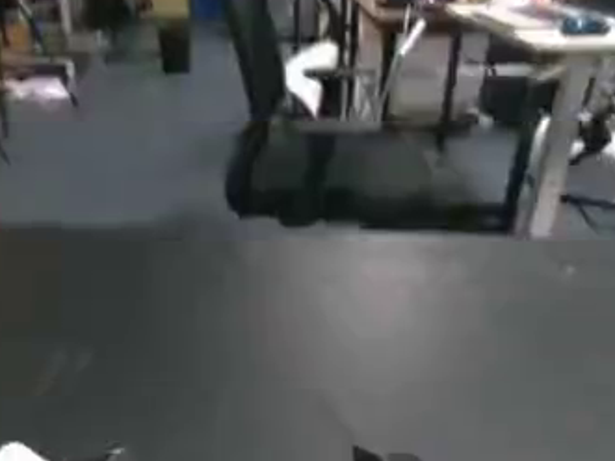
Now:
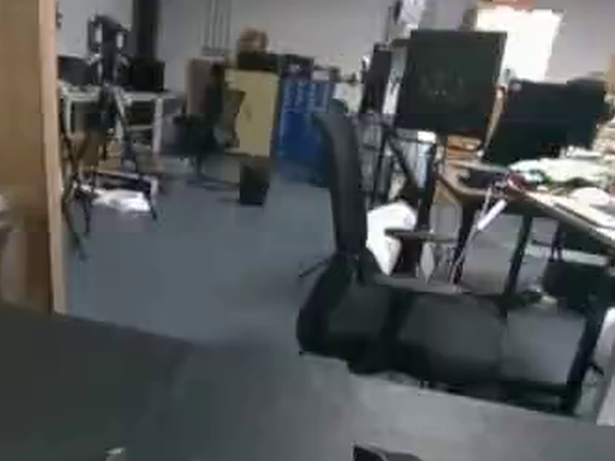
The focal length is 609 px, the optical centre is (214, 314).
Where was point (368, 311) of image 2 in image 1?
[290, 163]
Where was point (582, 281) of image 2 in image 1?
[513, 94]
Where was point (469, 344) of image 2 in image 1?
[398, 179]
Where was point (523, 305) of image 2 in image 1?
[461, 130]
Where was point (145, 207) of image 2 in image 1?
[64, 93]
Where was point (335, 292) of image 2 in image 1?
[255, 150]
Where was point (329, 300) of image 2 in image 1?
[252, 157]
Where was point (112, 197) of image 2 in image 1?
[27, 88]
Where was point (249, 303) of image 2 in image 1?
[186, 176]
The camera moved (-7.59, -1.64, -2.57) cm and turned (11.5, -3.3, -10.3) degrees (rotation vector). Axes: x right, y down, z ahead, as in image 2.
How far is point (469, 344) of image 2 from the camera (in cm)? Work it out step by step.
Match in image 1: (398, 179)
Lens distortion: small
Corrected for the turn = (398, 179) rotated by (-11.5, 3.3, 10.3) degrees = (444, 339)
Shift in x = 444 - 469 = -25 px
Pixels from centre = 444 - 214 = 230 px
Depth = (focal length * move right - pixels from centre * move ahead) / shift = (609 * (-7.59) - 230 * (-2.57)) / (-25) = (-4622.31 - (-591.1)) / (-25) = -4031.21 / (-25) = 161.2 cm
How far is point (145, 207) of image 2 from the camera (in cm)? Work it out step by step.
Match in image 1: (64, 93)
Lens distortion: small
Corrected for the turn = (64, 93) rotated by (-11.5, 3.3, 10.3) degrees = (136, 206)
Shift in x = 136 - 145 = -9 px, too small to triangulate
Depth by eye ~ 487.3 cm
